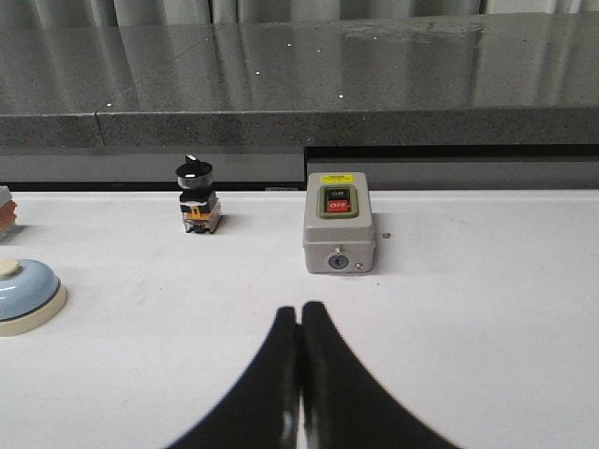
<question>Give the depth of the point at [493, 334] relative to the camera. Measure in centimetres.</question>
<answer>33.0 centimetres</answer>
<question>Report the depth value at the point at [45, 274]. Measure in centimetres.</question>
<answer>37.0 centimetres</answer>
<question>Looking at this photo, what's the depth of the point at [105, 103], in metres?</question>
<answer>0.528 metres</answer>
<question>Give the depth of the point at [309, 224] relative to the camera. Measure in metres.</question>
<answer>0.377 metres</answer>
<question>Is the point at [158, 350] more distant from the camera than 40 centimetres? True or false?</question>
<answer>false</answer>
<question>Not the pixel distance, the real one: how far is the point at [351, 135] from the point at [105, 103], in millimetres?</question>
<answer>282 millimetres</answer>
